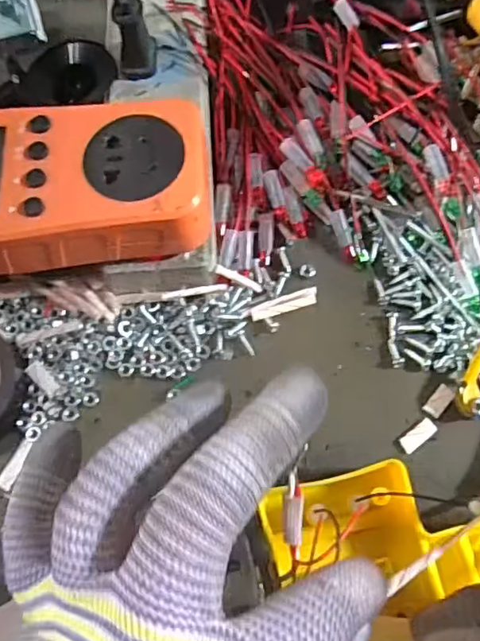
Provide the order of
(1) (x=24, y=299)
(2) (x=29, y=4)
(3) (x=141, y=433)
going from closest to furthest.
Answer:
1. (3) (x=141, y=433)
2. (1) (x=24, y=299)
3. (2) (x=29, y=4)

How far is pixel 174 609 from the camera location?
12.8 cm

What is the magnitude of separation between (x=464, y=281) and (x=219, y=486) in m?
0.187

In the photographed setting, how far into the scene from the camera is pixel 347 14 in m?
0.303

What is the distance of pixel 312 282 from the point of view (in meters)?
0.283

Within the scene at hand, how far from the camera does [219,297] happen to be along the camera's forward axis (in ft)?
0.890

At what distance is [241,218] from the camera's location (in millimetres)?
279

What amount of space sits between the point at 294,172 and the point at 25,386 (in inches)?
6.55

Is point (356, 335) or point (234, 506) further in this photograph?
point (356, 335)

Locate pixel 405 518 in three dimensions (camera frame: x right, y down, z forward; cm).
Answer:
(6.5, 7.8, 22.1)

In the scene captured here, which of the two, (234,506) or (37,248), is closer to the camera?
(234,506)

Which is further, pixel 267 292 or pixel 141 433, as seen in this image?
pixel 267 292

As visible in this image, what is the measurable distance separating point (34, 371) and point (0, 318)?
3.5 centimetres

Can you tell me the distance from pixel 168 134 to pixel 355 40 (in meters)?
0.125

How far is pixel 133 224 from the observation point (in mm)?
226

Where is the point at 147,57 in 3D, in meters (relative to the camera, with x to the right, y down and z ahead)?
(-0.046, -0.131, 0.284)

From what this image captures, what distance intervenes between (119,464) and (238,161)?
0.609 ft

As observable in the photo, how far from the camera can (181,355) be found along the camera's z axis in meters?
0.266

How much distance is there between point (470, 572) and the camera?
0.704 ft

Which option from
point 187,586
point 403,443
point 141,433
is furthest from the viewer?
point 403,443

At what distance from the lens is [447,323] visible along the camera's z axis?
0.891 ft

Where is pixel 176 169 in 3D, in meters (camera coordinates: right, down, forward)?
(-0.026, -0.061, 0.228)

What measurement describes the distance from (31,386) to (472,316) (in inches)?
8.37
